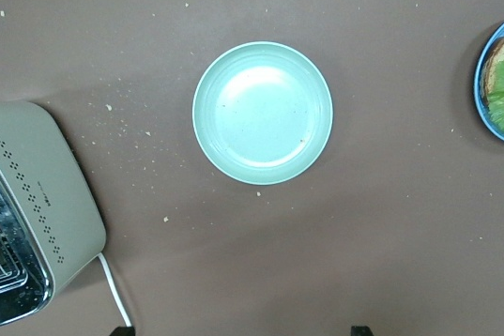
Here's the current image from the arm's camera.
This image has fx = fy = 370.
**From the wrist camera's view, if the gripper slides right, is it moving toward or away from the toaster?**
away from

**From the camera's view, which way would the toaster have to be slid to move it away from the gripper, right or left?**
left

